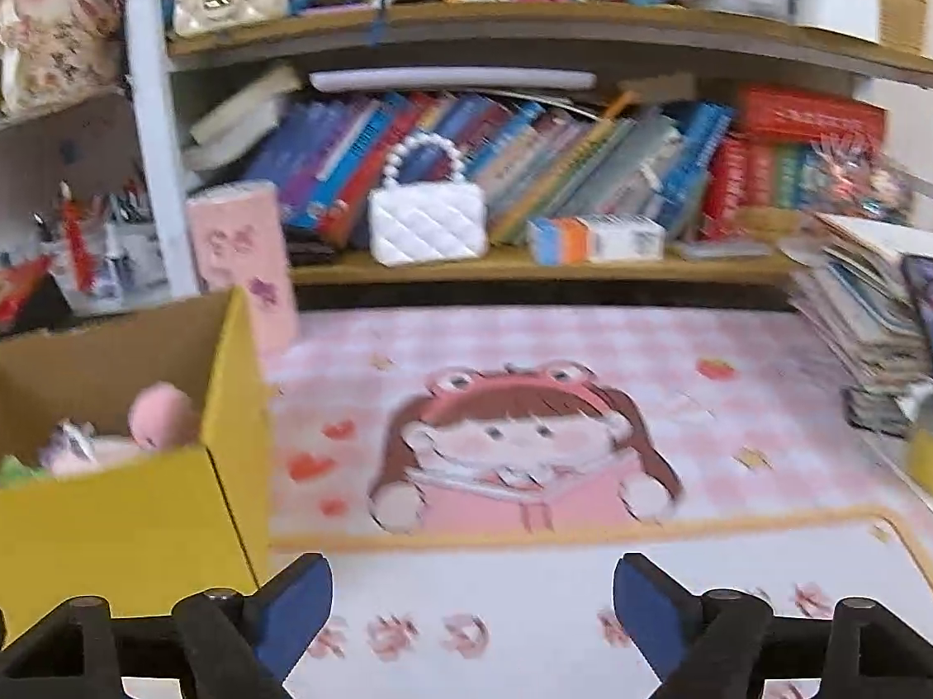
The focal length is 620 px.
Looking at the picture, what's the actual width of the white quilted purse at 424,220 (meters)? Something like 0.122 m.
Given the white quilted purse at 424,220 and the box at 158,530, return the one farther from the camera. The white quilted purse, it's more distant.
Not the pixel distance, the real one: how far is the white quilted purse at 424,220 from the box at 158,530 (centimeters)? Just about 47.9 cm.
